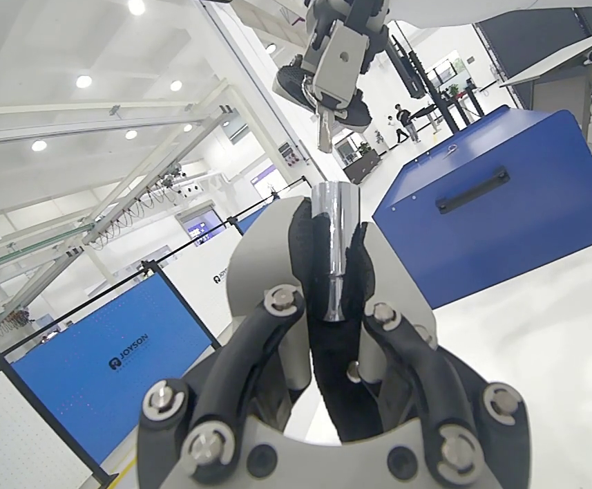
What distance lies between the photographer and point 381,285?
9.9cm

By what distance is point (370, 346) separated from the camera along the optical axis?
8.8 centimetres

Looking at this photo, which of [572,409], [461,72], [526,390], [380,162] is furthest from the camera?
[380,162]

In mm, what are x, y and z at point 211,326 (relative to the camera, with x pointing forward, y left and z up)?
(3778, 916, -899)

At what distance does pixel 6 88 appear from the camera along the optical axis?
432.4 cm

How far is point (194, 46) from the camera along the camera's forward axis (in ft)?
18.49

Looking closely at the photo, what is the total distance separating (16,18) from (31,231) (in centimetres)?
323.6

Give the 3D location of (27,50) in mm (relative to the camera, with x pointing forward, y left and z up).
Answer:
(4171, 3378, 2430)

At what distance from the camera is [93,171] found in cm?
598.7

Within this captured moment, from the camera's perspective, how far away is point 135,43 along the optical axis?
5118mm

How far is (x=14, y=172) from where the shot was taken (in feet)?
16.79

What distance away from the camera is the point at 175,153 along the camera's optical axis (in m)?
6.26

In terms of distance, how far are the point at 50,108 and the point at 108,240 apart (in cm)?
262.8

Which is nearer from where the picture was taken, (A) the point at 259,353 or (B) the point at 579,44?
(A) the point at 259,353

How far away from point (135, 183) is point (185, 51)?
2.62m

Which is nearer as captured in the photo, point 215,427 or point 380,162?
point 215,427

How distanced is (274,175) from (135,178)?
8.343 ft

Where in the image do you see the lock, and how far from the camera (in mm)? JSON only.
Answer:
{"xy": [333, 254], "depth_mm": 117}
